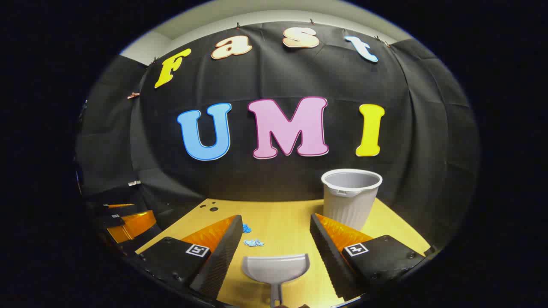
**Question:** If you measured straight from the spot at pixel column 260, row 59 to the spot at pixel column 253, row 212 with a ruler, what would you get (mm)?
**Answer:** They're about 998 mm apart.

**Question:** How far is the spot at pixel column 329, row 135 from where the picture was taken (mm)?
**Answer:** Roughly 679 mm from the viewpoint.

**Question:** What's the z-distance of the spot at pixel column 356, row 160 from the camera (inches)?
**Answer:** Estimated at 27.5 in.

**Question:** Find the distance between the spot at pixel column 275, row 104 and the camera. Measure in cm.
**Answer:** Around 65.4 cm.

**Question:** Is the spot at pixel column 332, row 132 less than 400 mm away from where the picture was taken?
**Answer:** Nope.

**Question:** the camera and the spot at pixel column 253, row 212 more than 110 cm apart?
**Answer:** Nope.

